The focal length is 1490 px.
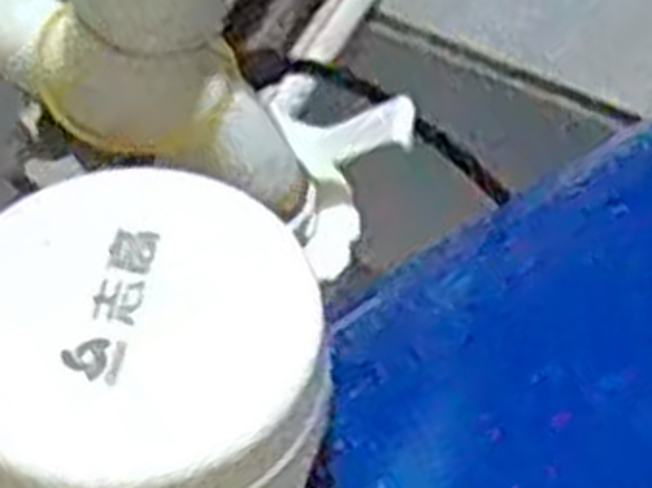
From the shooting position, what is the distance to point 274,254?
236mm

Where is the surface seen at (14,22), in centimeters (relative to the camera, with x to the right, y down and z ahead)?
(-5.9, -4.2, 28.2)

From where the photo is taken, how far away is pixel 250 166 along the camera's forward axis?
281 millimetres

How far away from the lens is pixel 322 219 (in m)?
0.302

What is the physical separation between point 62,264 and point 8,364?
0.066 feet

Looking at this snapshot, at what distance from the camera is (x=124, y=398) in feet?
0.714

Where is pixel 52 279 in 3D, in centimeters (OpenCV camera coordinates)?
(-4.3, 0.6, 23.1)

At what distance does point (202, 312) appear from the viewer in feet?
0.747

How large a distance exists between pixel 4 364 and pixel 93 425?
18mm

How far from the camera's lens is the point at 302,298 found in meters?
0.232

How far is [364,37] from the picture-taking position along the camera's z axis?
801 mm

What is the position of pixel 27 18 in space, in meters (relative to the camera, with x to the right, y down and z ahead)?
(-0.057, -0.043, 0.283)

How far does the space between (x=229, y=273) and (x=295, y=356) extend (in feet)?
0.059

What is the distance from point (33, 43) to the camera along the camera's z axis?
0.277 m

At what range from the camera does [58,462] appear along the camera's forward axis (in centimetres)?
21.0

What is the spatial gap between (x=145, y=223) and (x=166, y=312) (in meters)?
0.018
